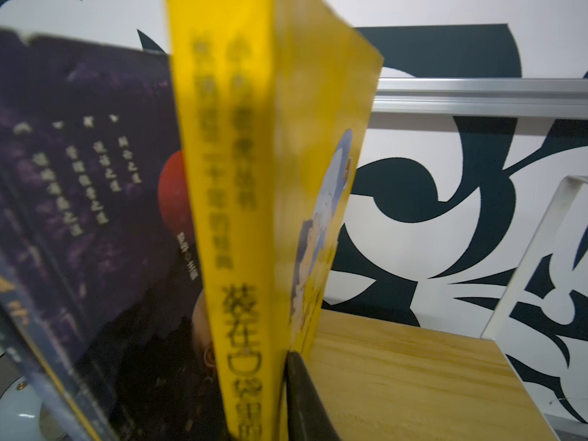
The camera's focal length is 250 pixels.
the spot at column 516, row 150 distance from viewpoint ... 30.1 centimetres.
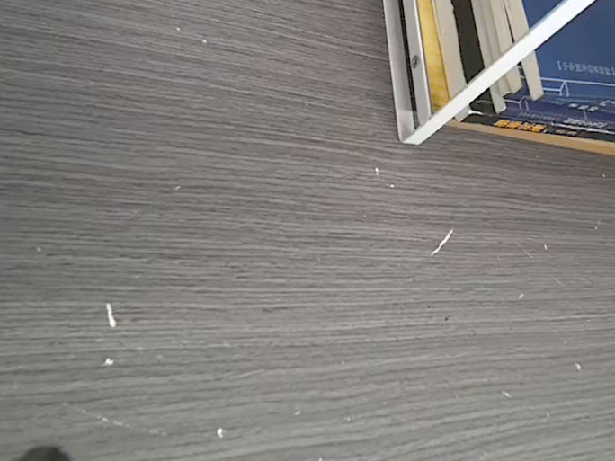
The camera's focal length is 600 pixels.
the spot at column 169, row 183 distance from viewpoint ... 30.2 centimetres.
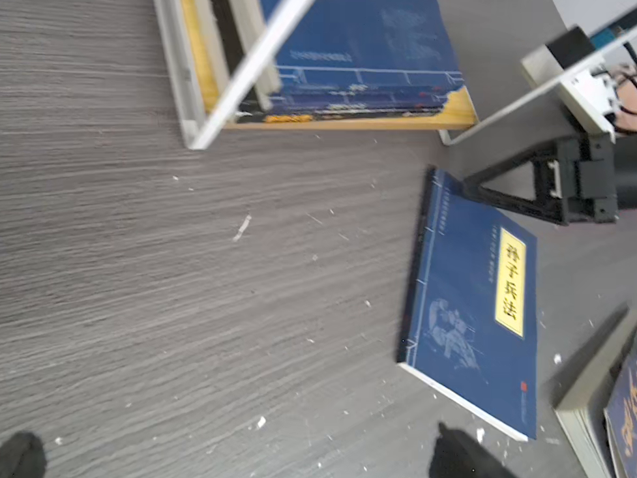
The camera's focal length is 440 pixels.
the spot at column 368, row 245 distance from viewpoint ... 37.1 centimetres.
